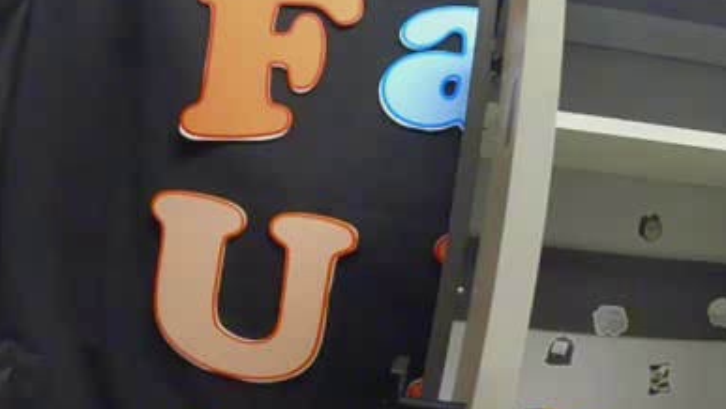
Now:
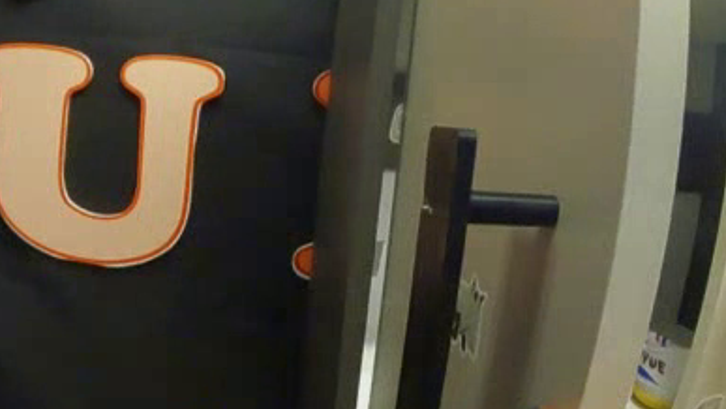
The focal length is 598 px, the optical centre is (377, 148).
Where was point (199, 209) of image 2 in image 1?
[330, 342]
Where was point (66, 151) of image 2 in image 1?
[220, 284]
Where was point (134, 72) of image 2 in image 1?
[281, 225]
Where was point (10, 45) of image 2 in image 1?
[176, 192]
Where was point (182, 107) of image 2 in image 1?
[321, 258]
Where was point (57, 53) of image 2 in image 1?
[216, 203]
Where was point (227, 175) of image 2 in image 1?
[356, 317]
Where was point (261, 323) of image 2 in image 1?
out of view
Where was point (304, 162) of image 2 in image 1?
[427, 307]
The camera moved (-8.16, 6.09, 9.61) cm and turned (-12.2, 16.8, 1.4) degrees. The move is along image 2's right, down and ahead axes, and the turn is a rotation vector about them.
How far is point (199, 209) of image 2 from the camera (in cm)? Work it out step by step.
Match in image 1: (330, 342)
Lens distortion: too large to triangulate
Depth ≈ 73.6 cm
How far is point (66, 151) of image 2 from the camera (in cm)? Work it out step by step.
Match in image 1: (220, 284)
Lens distortion: too large to triangulate
Depth ≈ 69.1 cm
